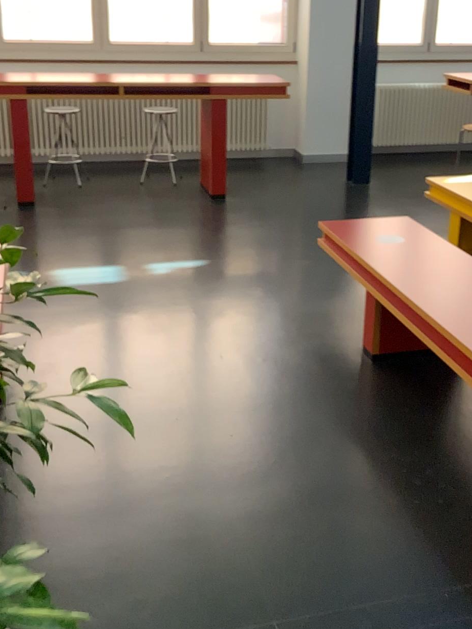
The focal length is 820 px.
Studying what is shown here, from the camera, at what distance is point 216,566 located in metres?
2.40

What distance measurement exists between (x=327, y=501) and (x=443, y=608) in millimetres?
544

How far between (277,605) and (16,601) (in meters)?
1.36

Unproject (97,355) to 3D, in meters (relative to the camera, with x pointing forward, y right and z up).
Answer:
(3.73, -0.61, -0.18)

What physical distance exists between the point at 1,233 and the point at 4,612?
2.52ft

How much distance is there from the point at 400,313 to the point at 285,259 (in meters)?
1.80

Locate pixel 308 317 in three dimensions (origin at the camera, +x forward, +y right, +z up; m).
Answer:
(4.09, 0.36, -0.01)

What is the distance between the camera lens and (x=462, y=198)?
466 centimetres

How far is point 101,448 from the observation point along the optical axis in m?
2.97

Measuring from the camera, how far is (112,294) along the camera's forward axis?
169 inches

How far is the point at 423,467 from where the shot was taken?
113 inches

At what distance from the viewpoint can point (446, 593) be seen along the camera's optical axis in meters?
2.31

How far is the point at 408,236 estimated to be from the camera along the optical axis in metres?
3.82

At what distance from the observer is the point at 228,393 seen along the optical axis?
3.35m

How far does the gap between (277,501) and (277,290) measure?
186cm

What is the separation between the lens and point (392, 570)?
2396 millimetres

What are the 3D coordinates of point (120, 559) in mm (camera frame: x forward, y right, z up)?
(2426, -327, -692)
